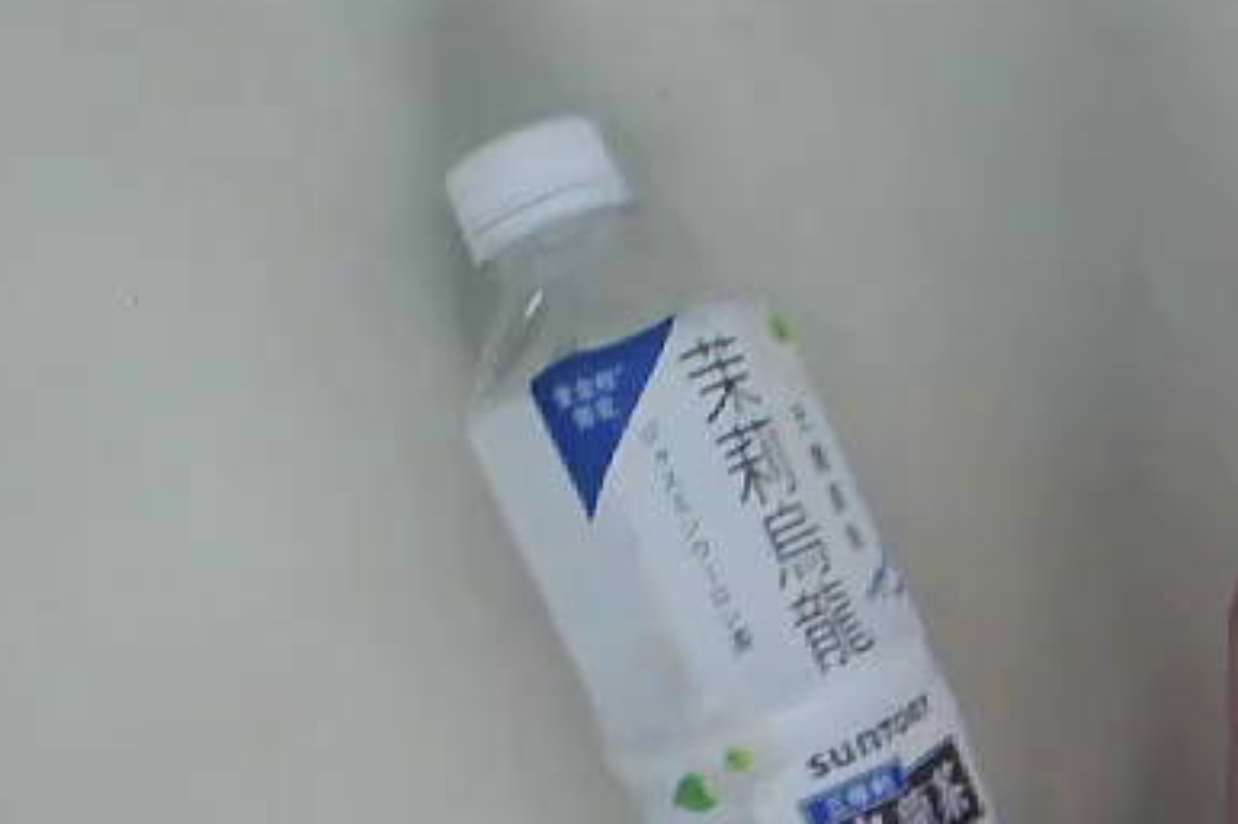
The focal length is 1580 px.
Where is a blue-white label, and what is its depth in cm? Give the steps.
Location: (758, 623)
Opposite edges: (601, 707), (897, 576)
Apparent size = √((897 - 601)² + (707 - 576)²) = 324 px
True size ≈ 5.8 cm
Depth = focal length · true size / apparent size = 1580 · 5.8 / 324 = 28.3 cm
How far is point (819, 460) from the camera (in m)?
0.28
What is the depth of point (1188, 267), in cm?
35.2
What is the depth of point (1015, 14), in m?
0.34
